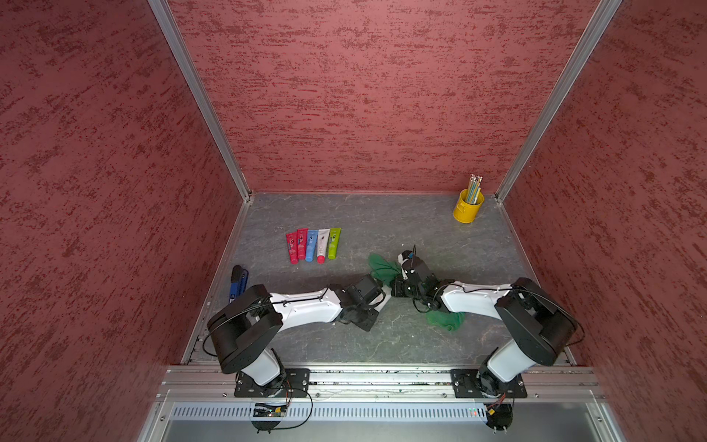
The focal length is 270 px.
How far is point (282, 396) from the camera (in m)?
0.73
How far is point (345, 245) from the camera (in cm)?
105.7
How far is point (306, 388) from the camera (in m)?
0.74
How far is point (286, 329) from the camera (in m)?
0.51
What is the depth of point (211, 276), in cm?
100.9
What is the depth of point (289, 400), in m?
0.72
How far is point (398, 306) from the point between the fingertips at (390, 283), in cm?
8.0
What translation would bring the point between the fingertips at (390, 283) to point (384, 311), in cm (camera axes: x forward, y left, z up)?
-4.5, 2.4, -8.4
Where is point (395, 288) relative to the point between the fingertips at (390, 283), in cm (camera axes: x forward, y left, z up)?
-10.9, -0.3, 1.0
